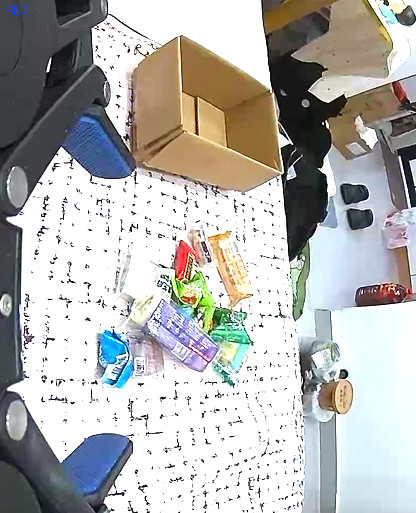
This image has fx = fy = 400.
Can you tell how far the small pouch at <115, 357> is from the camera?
Maybe 38 cm.
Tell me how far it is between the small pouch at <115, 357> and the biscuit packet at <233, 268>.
The distance is about 23 cm.
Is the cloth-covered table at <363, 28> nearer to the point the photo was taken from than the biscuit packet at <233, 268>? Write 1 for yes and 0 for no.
0
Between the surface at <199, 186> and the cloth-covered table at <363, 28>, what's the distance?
Around 109 cm.
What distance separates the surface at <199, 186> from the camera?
57 cm from the camera.
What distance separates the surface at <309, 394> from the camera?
About 137 cm from the camera.
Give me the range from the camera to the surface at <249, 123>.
60 cm, roughly.
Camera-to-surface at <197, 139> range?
Close to 44 cm.
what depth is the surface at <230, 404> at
50 cm, roughly.
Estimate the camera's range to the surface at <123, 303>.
Roughly 43 cm from the viewpoint.
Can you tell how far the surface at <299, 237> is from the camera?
The camera is 137 cm from the surface at <299, 237>.
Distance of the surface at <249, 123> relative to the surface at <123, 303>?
Estimated: 35 cm.
